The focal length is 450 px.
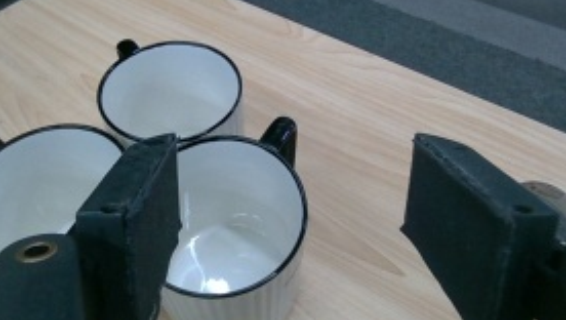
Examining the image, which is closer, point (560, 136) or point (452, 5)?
point (560, 136)

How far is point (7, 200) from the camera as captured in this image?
240 mm

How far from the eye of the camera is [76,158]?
251mm

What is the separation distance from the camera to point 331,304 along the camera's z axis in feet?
0.936

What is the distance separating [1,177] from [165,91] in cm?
11.4

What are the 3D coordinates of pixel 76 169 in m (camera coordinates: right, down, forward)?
(-0.121, 0.006, 0.255)

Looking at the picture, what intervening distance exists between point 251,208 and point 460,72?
1.175 m

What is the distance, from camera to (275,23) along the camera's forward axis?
1.504ft

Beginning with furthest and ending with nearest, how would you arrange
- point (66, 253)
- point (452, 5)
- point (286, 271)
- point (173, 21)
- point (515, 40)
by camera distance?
point (452, 5)
point (515, 40)
point (173, 21)
point (286, 271)
point (66, 253)

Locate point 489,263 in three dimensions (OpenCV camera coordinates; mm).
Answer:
(34, 17, 76)

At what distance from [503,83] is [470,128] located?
1021 mm

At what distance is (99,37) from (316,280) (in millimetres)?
325

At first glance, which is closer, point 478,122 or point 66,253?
point 66,253

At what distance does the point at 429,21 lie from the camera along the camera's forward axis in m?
1.435

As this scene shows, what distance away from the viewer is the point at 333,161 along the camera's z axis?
1.156 ft

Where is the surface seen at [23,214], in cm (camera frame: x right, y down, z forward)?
(-15.2, 3.2, 25.3)

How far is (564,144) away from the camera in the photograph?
368 mm

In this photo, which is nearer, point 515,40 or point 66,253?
point 66,253

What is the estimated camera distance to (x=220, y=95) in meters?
0.293

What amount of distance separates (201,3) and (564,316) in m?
0.475

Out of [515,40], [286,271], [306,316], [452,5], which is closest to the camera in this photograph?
[286,271]

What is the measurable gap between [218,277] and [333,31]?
1.225 meters

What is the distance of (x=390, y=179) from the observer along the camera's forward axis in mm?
343
